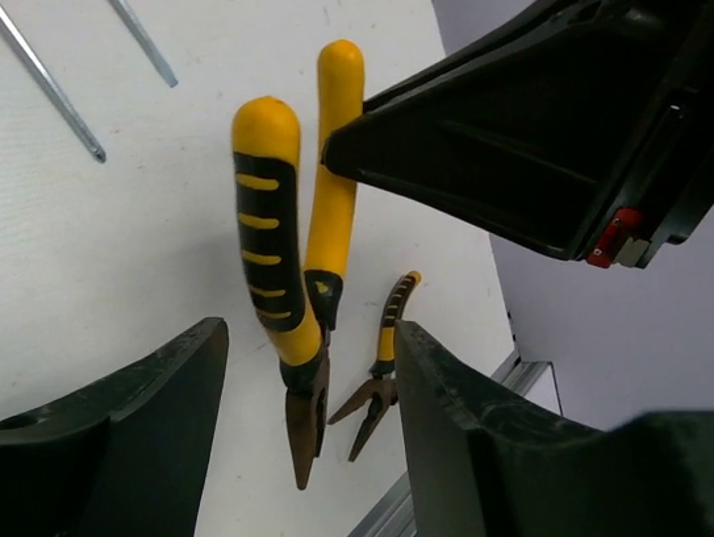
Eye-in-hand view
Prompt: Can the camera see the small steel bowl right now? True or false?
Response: False.

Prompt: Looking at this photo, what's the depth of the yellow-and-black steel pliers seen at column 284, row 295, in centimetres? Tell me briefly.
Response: Close to 12.1 cm.

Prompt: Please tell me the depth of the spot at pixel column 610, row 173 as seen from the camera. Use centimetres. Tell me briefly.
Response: Depth: 14.1 cm.

